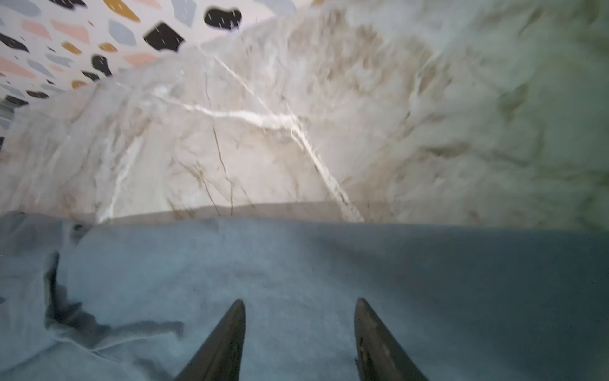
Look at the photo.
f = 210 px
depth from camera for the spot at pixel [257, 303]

Roughly 15.3 centimetres.

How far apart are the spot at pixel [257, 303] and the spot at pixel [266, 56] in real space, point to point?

Roughly 20.4 centimetres.

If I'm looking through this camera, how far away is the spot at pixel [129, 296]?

Roughly 19.9 centimetres.

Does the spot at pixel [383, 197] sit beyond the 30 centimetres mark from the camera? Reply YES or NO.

NO.

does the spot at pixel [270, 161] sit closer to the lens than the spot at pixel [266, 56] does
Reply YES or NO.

YES.

